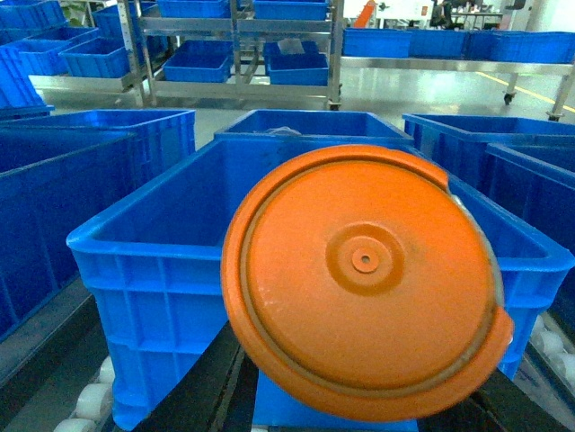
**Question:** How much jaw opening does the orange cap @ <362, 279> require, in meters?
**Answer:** 0.047 m

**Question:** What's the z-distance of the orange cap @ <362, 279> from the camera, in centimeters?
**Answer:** 6.4 cm

